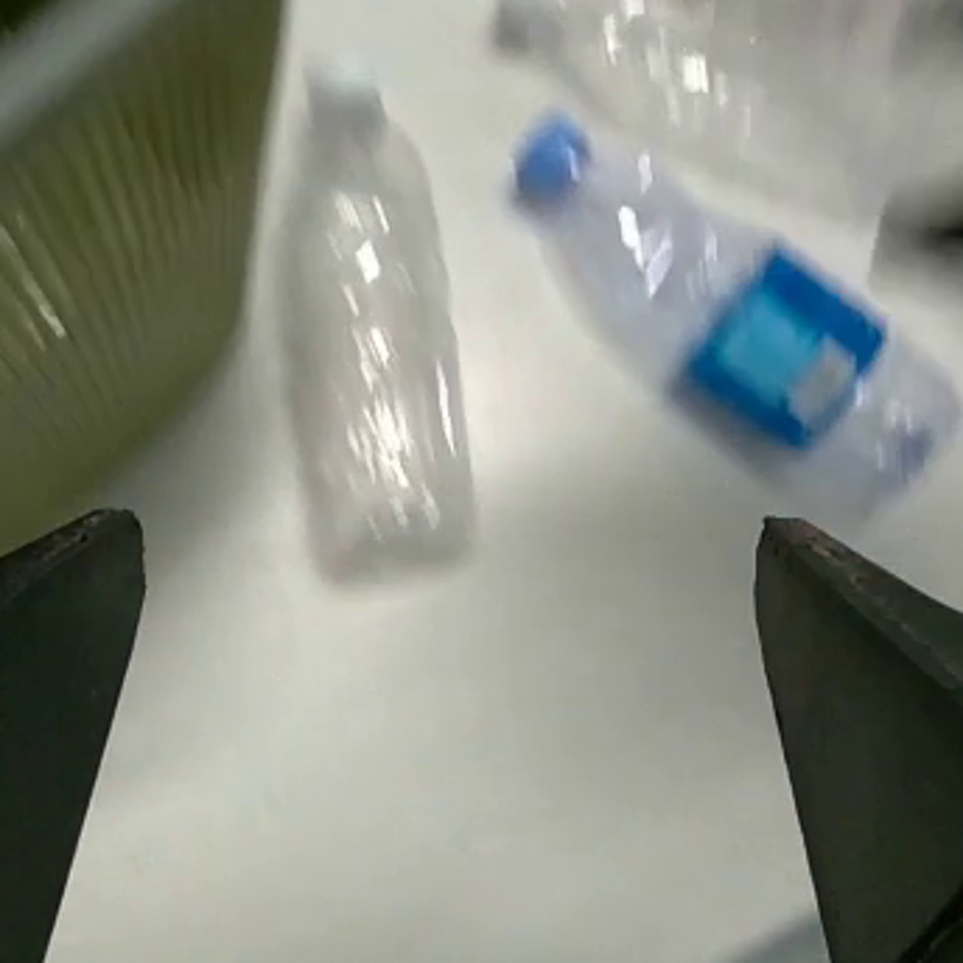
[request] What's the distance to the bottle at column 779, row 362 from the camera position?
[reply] 467 mm
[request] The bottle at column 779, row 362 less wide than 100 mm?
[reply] yes
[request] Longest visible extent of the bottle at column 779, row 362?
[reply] 244 mm
